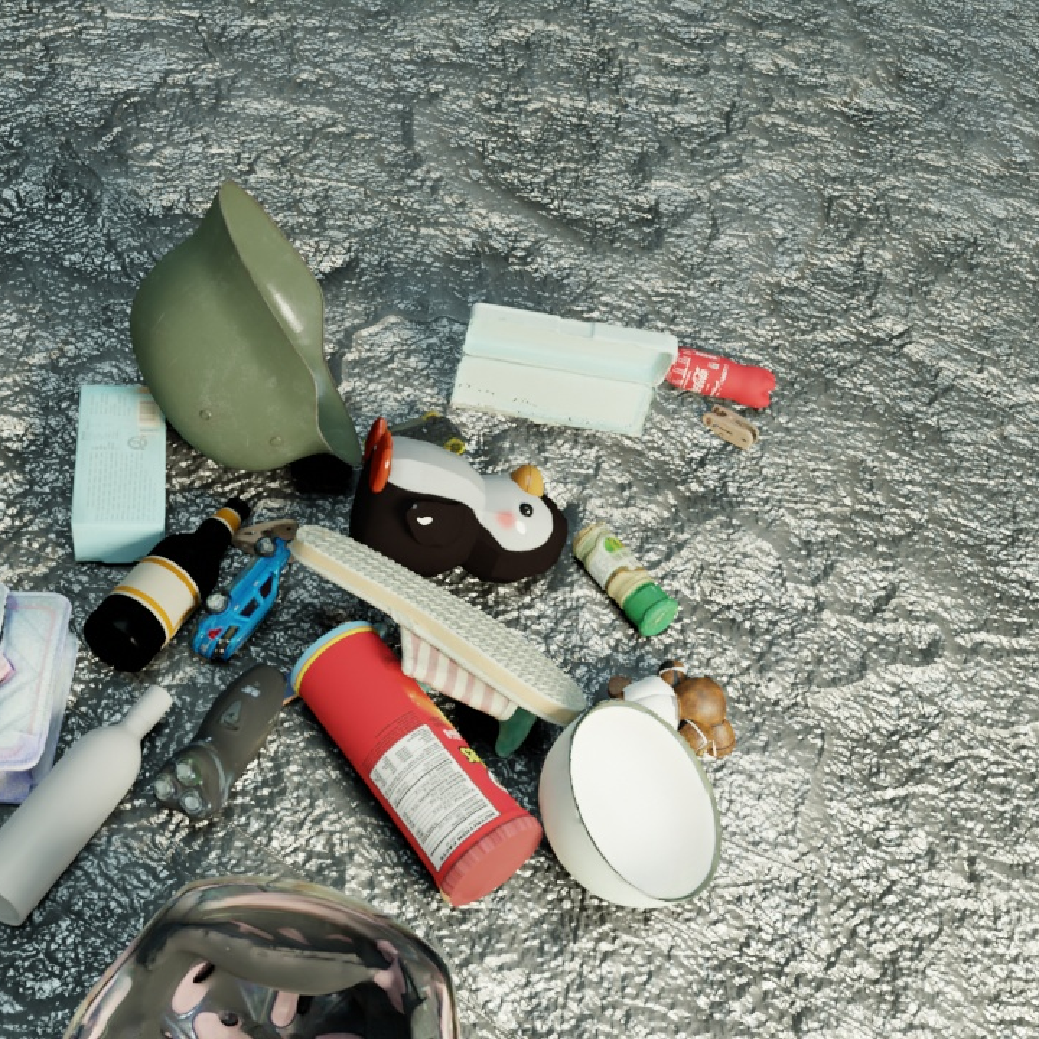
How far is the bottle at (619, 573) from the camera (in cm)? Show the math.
Edges: (581, 529), (666, 629)
Physical size across the line of sight ≈ 11.6 cm
Size in pixels = √((666 - 581)² + (629 - 529)²) = 131 px
Focal length ≈ 1320 px
Depth = focal length · physical size / size in pixels = 1320 · 11.6 / 131 = 116.9 cm
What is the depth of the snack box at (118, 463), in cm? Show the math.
Edges: (120, 385), (117, 563)
Physical size across the line of sight ≈ 15.6 cm
Size in pixels = √((120 - 117)² + (563 - 385)²) = 178 px
Depth = focal length · physical size / size in pixels = 1320 · 15.6 / 178 = 115.7 cm
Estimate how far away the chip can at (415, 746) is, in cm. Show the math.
Edges: (309, 645), (508, 878)
Physical size across the line of sight ≈ 23.0 cm
Size in pixels = √((508 - 309)² + (878 - 645)²) = 306 px
Depth = focal length · physical size / size in pixels = 1320 · 23.0 / 306 = 99.2 cm
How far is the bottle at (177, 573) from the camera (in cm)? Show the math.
Edges: (243, 500), (100, 661)
Physical size across the line of sight ≈ 17.6 cm
Size in pixels = √((243 - 100)² + (661 - 500)²) = 215 px
Depth = focal length · physical size / size in pixels = 1320 · 17.6 / 215 = 108.1 cm
